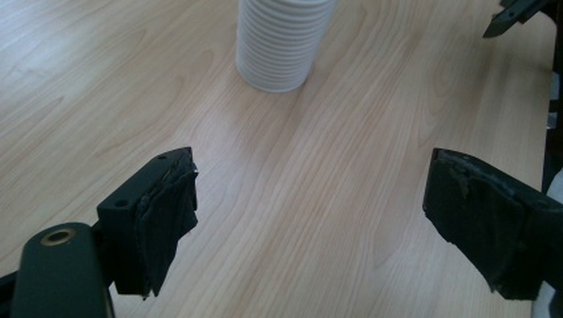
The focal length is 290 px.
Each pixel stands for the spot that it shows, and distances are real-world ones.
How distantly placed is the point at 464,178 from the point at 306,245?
0.15 meters

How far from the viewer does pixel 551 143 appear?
32.7 centimetres

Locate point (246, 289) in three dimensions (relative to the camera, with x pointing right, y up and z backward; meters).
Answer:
(-0.024, -0.089, -0.196)

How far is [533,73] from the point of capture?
363mm

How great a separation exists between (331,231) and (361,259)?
3.1 cm

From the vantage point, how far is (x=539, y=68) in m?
0.37

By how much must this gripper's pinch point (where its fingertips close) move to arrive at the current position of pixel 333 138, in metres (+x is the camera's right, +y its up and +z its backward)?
(0.038, 0.021, -0.151)

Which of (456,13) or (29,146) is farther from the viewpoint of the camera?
(456,13)

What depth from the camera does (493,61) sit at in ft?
1.18

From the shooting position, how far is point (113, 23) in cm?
27.4

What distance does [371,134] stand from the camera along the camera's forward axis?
0.896ft

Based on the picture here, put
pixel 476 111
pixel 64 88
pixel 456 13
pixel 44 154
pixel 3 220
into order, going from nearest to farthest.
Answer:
1. pixel 3 220
2. pixel 44 154
3. pixel 64 88
4. pixel 476 111
5. pixel 456 13

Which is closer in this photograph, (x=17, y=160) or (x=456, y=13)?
(x=17, y=160)

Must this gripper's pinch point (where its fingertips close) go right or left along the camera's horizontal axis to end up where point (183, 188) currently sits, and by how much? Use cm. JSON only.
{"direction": "left", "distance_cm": 3.9}

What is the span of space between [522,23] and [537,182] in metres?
0.17

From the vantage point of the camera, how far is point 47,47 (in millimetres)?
249

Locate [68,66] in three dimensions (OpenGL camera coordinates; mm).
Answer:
(-182, 79, -245)

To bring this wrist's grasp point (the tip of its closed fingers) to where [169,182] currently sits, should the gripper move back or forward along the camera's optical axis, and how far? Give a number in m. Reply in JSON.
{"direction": "back", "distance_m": 0.033}

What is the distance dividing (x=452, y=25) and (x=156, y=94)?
14.77 inches

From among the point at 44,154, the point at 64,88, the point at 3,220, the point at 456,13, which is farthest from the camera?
the point at 456,13

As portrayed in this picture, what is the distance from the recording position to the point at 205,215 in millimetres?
212

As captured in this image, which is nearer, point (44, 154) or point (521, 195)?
point (521, 195)

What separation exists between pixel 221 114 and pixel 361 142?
0.427 ft

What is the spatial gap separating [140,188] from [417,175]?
24.9 cm

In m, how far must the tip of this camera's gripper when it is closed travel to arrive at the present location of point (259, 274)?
0.12

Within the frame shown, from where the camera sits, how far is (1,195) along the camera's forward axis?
0.634 feet

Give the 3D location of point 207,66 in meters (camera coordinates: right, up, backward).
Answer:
(-0.070, 0.087, -0.272)
